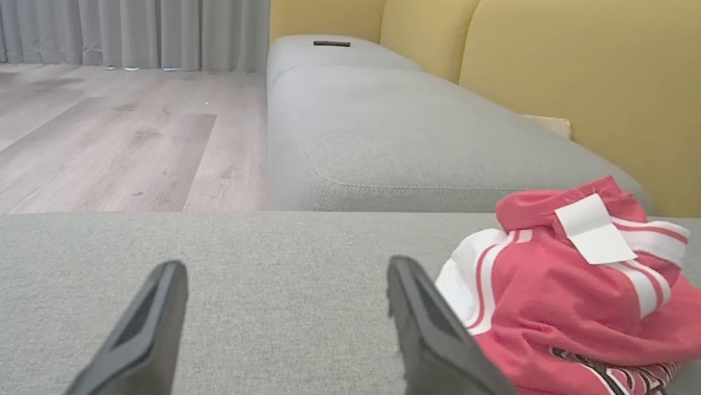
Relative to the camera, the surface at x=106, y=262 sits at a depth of 38.2 cm.
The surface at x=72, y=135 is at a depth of 197.1 cm.
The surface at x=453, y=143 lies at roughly 87.2 cm from the camera.
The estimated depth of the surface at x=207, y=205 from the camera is 145.6 cm.
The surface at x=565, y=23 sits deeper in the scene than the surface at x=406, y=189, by 46.9 cm.
